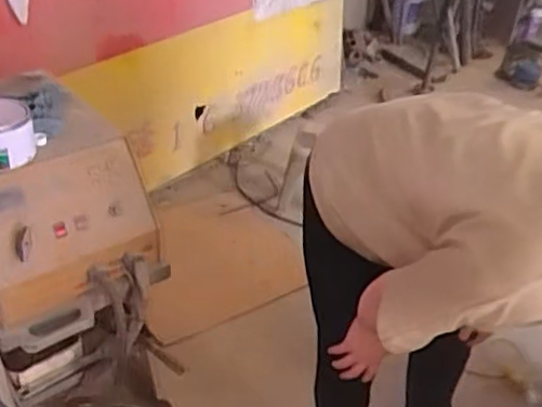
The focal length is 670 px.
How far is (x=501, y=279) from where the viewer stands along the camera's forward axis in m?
0.973

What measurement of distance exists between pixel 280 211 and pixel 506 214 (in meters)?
1.937

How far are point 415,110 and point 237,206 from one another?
5.557 ft

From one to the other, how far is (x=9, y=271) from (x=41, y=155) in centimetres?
24.4

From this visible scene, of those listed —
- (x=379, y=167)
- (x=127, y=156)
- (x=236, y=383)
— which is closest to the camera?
(x=379, y=167)

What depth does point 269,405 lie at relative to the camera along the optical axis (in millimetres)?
2027

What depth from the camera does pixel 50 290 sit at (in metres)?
1.374

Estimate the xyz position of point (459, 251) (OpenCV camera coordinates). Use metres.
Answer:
(0.287, 0.074, 1.047)

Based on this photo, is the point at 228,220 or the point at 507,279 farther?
the point at 228,220

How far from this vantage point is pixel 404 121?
1.253 m

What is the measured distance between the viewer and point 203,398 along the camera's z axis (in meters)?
2.022

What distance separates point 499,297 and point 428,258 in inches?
6.45

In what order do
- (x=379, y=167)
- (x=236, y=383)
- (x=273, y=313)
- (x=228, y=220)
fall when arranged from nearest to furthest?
1. (x=379, y=167)
2. (x=236, y=383)
3. (x=273, y=313)
4. (x=228, y=220)

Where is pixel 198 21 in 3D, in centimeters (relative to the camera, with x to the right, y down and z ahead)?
(-29.8, -75.0, 276.5)

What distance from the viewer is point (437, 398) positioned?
1.808m

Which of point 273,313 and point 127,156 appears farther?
point 273,313

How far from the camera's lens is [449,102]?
137.0cm

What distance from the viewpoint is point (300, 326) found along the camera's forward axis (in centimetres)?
236.1

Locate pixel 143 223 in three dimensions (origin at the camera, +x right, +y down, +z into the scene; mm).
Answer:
(-279, 44, 1463)

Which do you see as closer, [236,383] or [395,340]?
[395,340]

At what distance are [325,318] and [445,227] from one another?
1.723ft

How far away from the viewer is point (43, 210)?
1324mm

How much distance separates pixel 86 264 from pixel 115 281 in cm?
8.3
